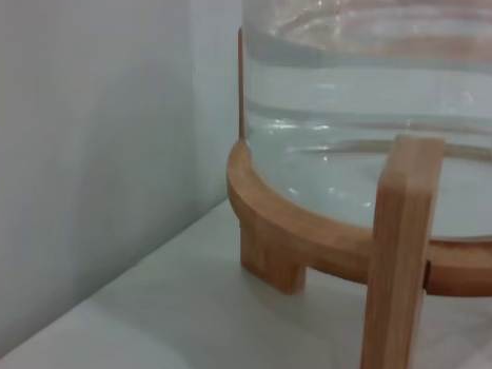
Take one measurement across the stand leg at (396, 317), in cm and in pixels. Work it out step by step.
True span: about 1.5 cm
Opposite edges: (365, 313), (417, 321)
Span in the image = sqrt((417 - 365)^2 + (321 - 313)^2) = 53 px
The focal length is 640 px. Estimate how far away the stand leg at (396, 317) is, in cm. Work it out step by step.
Distance from the camera = focal length * true span / span in the image = 640 * 1.5 / 53 = 18.1 cm
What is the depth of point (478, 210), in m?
0.21
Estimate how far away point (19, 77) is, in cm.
28.5
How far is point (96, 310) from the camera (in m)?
0.35
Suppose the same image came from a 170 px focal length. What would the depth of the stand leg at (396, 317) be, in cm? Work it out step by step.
Distance from the camera = focal length * true span / span in the image = 170 * 1.5 / 53 = 4.8 cm
